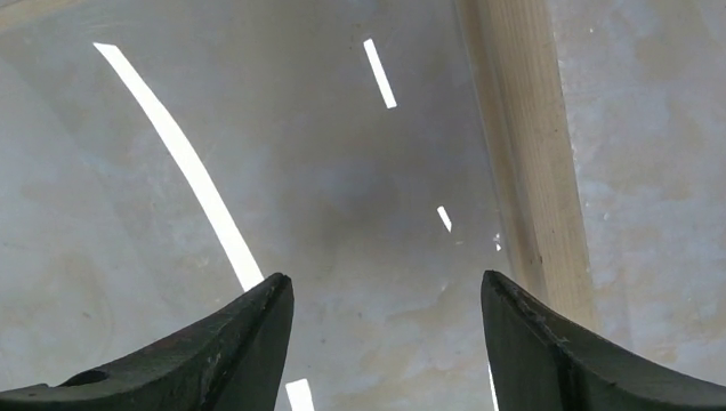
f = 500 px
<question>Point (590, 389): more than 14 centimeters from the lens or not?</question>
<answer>No</answer>
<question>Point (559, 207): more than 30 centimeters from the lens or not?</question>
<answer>No</answer>
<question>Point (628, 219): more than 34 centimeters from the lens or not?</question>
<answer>No</answer>
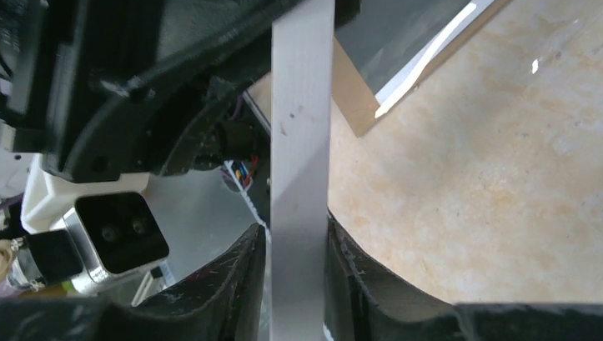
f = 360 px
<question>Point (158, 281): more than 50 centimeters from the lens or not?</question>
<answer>Yes</answer>
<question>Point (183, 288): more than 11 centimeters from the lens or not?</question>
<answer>No</answer>
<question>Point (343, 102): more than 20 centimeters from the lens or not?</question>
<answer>Yes</answer>
